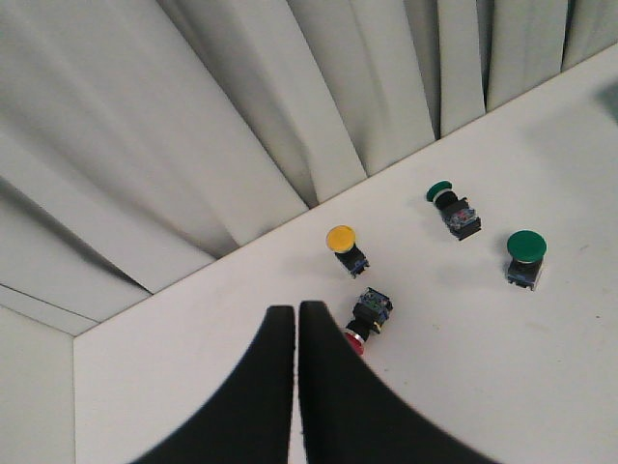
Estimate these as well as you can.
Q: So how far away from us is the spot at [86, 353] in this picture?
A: About 756 mm
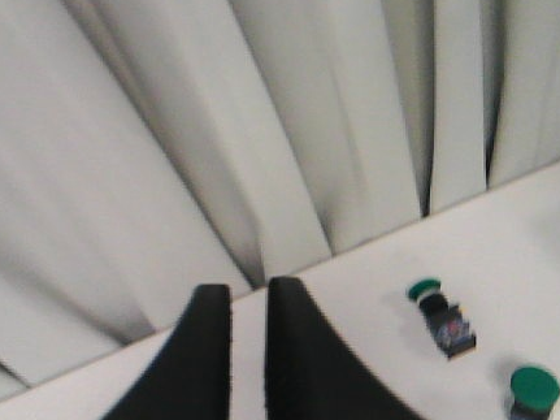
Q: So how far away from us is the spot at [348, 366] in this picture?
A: About 89 mm
